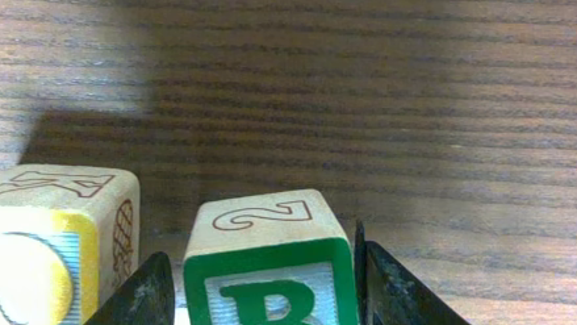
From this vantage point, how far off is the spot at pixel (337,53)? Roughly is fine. That's 100mm.
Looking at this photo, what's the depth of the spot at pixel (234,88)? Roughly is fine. That's 99mm.
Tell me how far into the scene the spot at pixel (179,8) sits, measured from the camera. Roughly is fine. 93mm from the camera.
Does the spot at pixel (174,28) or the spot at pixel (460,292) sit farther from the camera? The spot at pixel (460,292), I'd say.
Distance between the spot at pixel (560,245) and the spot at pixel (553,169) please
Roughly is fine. It's about 20mm.
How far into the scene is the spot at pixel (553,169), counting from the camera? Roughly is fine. The spot at pixel (553,169) sits about 111mm away.
